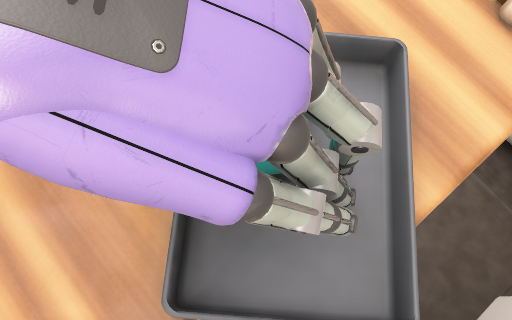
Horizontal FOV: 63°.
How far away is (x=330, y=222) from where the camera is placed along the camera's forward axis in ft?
0.487

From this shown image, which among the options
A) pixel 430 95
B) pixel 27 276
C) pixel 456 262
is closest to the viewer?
pixel 27 276

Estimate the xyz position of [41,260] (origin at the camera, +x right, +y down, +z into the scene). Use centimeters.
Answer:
(-11.5, 5.4, 22.1)

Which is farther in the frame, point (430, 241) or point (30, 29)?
point (430, 241)

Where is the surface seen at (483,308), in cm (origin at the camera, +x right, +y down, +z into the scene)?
(54.6, 35.6, 99.4)

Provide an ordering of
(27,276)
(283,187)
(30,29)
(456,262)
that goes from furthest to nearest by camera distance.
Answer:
1. (456,262)
2. (27,276)
3. (283,187)
4. (30,29)

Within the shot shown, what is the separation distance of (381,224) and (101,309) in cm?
15.7

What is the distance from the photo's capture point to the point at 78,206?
23.1 cm

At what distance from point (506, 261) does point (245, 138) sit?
115.0 cm

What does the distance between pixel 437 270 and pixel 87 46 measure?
1092 mm

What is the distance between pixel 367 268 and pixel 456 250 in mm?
938

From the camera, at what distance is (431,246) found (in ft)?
3.397

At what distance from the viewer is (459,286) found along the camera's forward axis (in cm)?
100.8

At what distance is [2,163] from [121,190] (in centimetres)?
18.3

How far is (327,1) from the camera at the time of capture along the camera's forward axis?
11.09 inches

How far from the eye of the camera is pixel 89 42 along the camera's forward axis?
3.21 inches

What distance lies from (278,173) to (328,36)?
0.085 meters

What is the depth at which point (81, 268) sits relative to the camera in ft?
0.724

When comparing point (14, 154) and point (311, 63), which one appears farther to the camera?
point (311, 63)

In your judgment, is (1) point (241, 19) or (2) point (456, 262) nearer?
(1) point (241, 19)

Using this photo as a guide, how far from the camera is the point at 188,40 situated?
0.093 metres

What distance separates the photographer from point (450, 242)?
1.041 metres

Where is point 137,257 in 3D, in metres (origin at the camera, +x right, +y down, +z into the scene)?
(-0.064, 0.053, 0.224)
